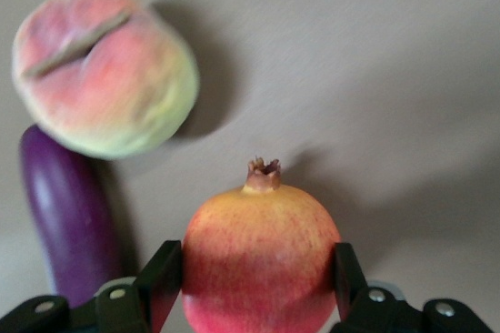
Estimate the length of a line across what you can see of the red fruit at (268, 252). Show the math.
Actual size ≈ 6.0 cm
Edge pixels: (183, 251), (332, 254)
Apparent size = √((332 − 183)² + (254 − 251)²) = 149 px
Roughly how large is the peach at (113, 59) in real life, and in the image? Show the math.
Actual size ≈ 7.0 cm
Edge pixels: (49, 133), (154, 13)
Apparent size = √((154 − 49)² + (133 − 13)²) = 159 px
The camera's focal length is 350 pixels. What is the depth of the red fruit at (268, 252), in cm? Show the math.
Depth = focal length × actual size ÷ apparent size = 350 × 6.0 ÷ 149 = 14.1 cm
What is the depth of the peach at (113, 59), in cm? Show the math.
Depth = focal length × actual size ÷ apparent size = 350 × 7.0 ÷ 159 = 15.4 cm
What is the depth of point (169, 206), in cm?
22.4
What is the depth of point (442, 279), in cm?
18.8
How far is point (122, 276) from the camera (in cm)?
22.4
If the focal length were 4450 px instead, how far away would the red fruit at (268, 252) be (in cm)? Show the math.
Depth = focal length × actual size ÷ apparent size = 4450 × 6.0 ÷ 149 = 179.2 cm
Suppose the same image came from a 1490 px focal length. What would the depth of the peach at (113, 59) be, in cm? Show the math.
Depth = focal length × actual size ÷ apparent size = 1490 × 7.0 ÷ 159 = 65.6 cm
